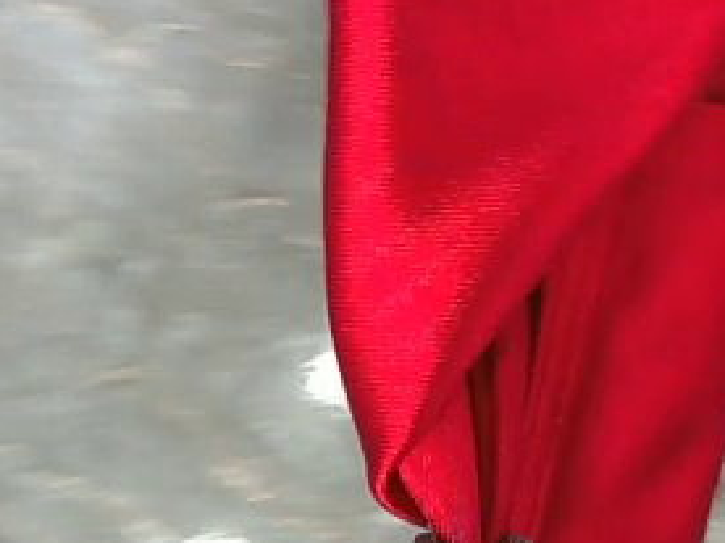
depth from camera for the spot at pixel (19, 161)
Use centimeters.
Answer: 24.5
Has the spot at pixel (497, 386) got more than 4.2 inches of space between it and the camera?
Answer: yes
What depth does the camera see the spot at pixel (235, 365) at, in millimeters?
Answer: 229
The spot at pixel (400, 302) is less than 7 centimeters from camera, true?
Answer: no
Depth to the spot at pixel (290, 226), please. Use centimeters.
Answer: 21.8
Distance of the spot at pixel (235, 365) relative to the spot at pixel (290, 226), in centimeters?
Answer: 3.4
